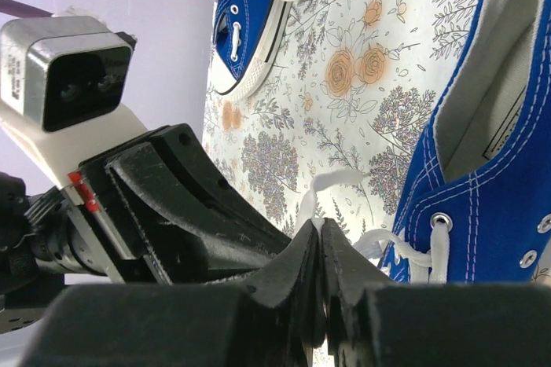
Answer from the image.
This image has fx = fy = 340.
Suppose a person claims the blue sneaker at column 547, row 91 is farther from the lens than the shoe at column 251, row 9. Is that person wrong or right?
[A] wrong
[B] right
-> [A]
Suppose the shoe at column 251, row 9 and the blue sneaker at column 547, row 91 switched positions. On which side of the shoe at column 251, row 9 would the blue sneaker at column 547, row 91 then be, right or left?
[A] left
[B] right
-> [A]
If the photo is rotated 90 degrees clockwise, which ends up farther right: the blue sneaker at column 547, row 91 or the shoe at column 251, row 9?
[A] the shoe
[B] the blue sneaker
-> [A]
If the shoe at column 251, row 9 started tipping sideways toward the blue sneaker at column 547, row 91, which side of the shoe at column 251, row 9, left or right as the camera sees it, would need a brace?
[A] right
[B] left
-> [A]
